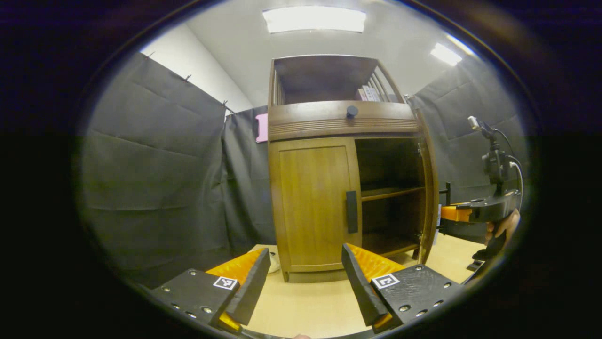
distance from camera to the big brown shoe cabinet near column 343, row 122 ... 464 millimetres.
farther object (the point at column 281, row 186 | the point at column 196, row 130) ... The point at column 196, row 130.
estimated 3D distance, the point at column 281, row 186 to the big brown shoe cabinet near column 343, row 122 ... 312 millimetres.
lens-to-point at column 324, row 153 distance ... 454 millimetres.
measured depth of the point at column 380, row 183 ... 786 millimetres.
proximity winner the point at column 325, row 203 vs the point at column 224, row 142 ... The point at column 325, row 203.
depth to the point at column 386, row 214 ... 767 millimetres.
